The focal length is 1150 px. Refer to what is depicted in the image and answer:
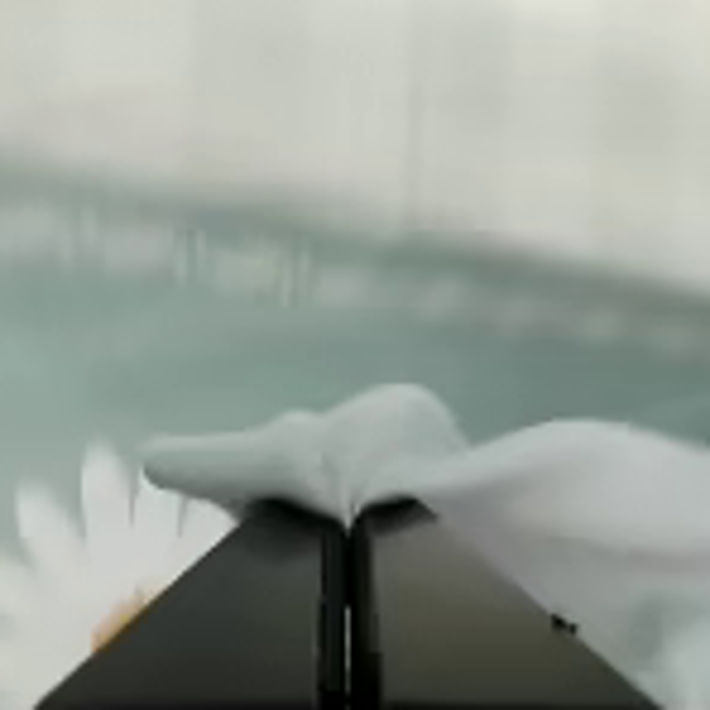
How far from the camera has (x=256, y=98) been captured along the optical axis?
359 millimetres

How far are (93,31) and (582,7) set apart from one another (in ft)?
0.607

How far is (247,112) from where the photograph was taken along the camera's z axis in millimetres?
358

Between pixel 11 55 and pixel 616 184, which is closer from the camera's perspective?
pixel 11 55

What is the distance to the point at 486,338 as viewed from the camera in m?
0.397

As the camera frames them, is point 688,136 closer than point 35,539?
No

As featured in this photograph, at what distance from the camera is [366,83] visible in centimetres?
37.8

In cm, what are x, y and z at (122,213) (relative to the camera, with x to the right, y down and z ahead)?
(-6.8, -4.2, 33.9)

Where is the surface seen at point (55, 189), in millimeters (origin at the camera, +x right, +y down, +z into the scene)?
(-86, -48, 330)

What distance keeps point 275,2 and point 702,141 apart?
7.25 inches

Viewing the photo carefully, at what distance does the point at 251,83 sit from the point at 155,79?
0.102ft

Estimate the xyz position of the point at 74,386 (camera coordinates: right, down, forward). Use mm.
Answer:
(-80, 9, 331)

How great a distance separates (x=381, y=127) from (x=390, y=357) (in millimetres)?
76

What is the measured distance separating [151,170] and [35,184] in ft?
0.113

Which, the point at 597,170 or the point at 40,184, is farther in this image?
the point at 597,170

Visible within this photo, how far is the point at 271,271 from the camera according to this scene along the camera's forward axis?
1.182ft

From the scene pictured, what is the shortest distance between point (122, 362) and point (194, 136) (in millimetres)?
72

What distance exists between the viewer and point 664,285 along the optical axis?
43.5cm

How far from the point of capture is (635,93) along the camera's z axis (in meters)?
0.432

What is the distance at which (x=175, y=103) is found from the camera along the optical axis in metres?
0.347

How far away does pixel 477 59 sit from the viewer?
15.69 inches
